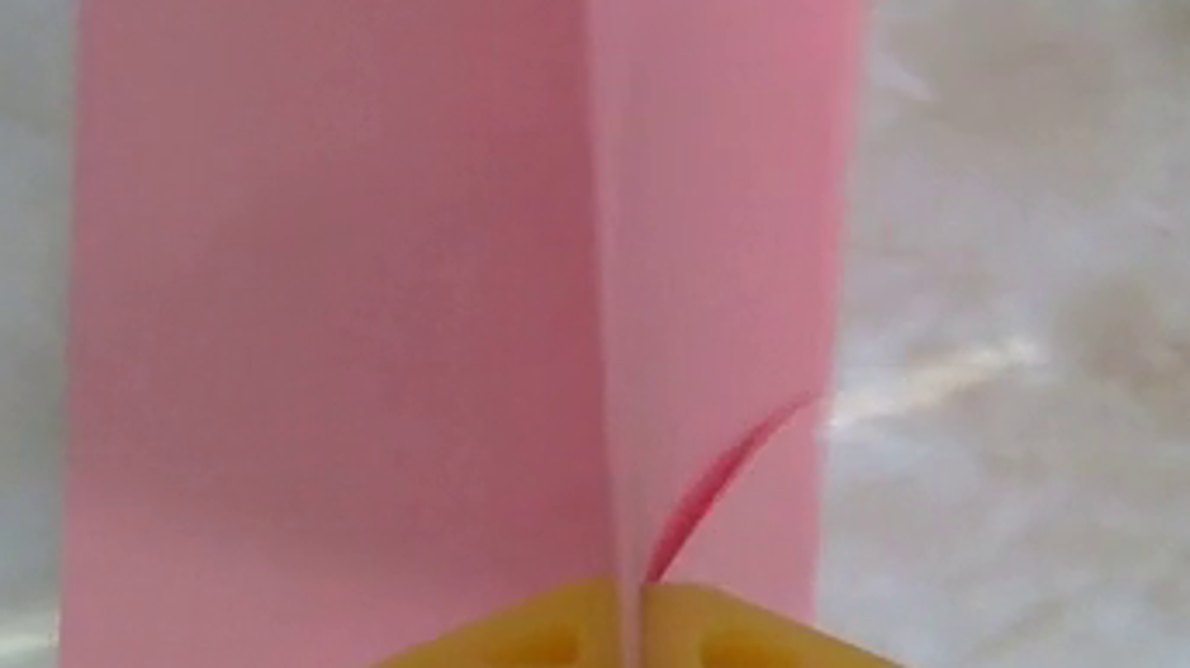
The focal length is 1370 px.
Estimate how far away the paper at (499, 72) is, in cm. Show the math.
Real span ≈ 16.1 cm
Edges: (80, 56), (848, 86)
Apparent span = √((848 − 80)² + (86 − 56)²) = 769 px
Depth = focal length × real span / apparent span = 1370 × 16.1 / 769 = 28.7 cm
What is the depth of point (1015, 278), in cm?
30.1
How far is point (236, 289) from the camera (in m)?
0.264
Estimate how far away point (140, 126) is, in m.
0.266
